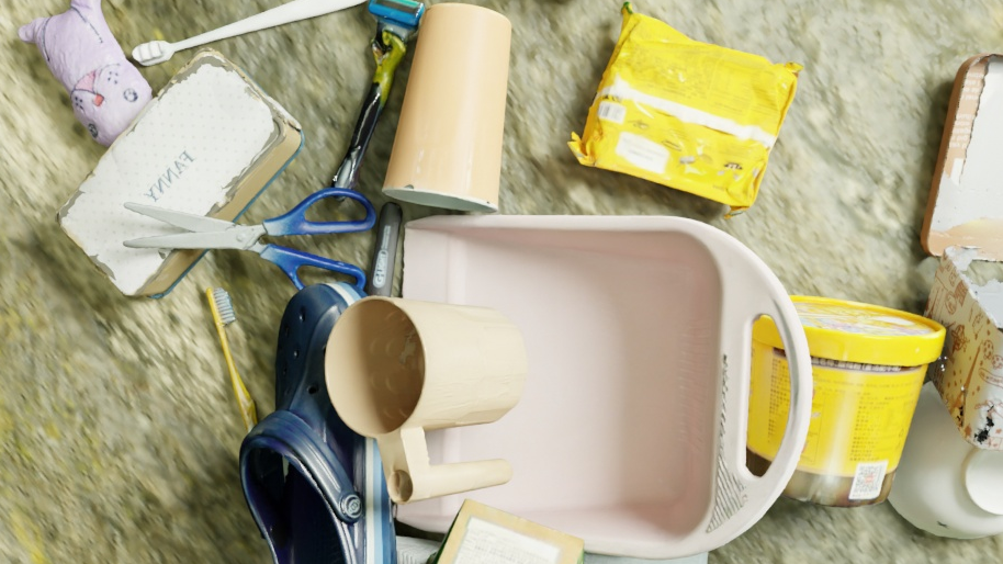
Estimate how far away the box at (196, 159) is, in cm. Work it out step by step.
Endpoints: (261, 89), (97, 266)
True span ≈ 16.8 cm
Apparent span = √((261 − 97)² + (266 − 89)²) = 241 px
Focal length ≈ 1010 px
Distance from the camera = focal length × true span ÷ apparent span = 1010 × 16.8 ÷ 241 = 70.4 cm
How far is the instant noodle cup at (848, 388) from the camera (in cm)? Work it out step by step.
Endpoints: (846, 300), (846, 506)
True span ≈ 13.3 cm
Apparent span = 506 − 300 = 206 px
Distance from the camera = focal length × true span ÷ apparent span = 1010 × 13.3 ÷ 206 = 65.2 cm
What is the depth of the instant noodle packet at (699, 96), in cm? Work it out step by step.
Endpoints: (601, 78), (776, 142)
True span ≈ 12.3 cm
Apparent span = √((776 − 601)² + (142 − 78)²) = 186 px
Distance from the camera = focal length × true span ÷ apparent span = 1010 × 12.3 ÷ 186 = 66.8 cm
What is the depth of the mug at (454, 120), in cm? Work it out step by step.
Endpoints: (468, 4), (439, 207)
True span ≈ 13.6 cm
Apparent span = √((468 − 439)² + (207 − 4)²) = 205 px
Distance from the camera = focal length × true span ÷ apparent span = 1010 × 13.6 ÷ 205 = 67.0 cm
